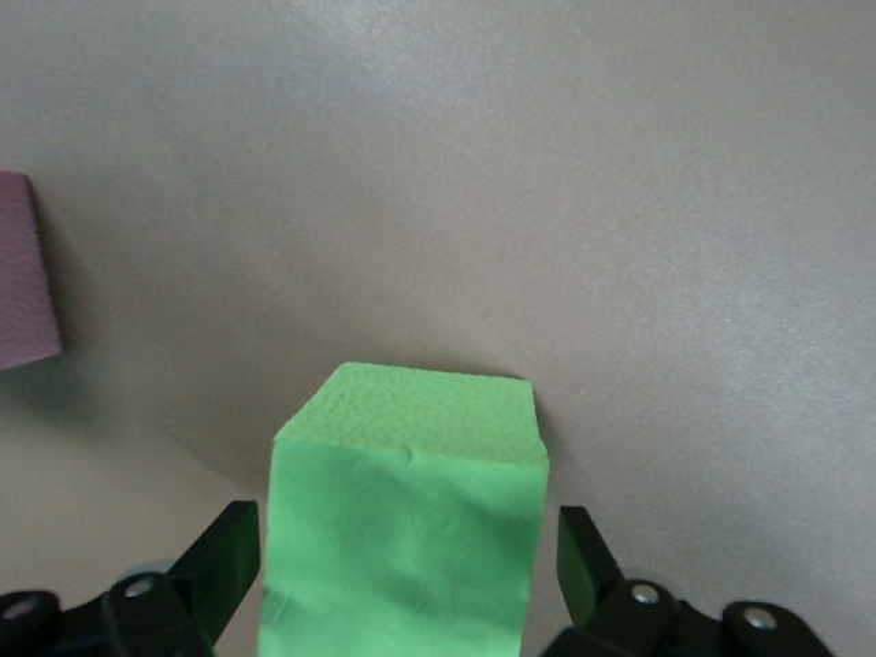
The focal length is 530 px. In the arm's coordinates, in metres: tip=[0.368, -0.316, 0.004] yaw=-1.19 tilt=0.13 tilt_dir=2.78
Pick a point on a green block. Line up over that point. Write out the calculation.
Green block: at (408, 472)
Going straight down, the gripper lands at: (409, 534)
Error right in the image ≈ 0.007 m
Error up in the image ≈ 0.042 m
Image right, in the arm's axes = (cos(yaw), sin(yaw)) = (cos(-1.19), sin(-1.19)) = (0.372, -0.928)
Image up, in the arm's axes = (-sin(yaw), cos(yaw)) = (0.928, 0.372)
Move = error right × image right + error up × image up = 0.007 × (0.372, -0.928) + 0.042 × (0.928, 0.372) = (0.042, 0.009) m
Target = tip + move = (0.368, -0.316) + (0.042, 0.009) = (0.410, -0.307) m
Length of the move = √(0.042² + 0.009²) = 0.043 m
Lined up before the move (within 0.02 m)? 0.043 ≥ 0.02, so no
